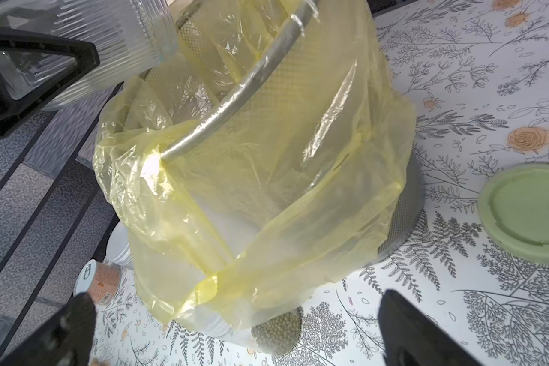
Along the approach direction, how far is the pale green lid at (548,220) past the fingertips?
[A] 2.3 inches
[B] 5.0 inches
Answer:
B
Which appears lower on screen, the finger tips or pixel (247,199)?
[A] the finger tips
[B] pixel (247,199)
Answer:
A
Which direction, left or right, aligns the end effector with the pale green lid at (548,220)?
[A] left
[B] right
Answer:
B
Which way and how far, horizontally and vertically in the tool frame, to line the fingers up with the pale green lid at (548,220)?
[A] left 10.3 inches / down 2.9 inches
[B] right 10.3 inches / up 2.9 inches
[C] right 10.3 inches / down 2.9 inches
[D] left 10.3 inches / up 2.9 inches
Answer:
C
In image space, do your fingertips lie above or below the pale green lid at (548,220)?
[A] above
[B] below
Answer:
B
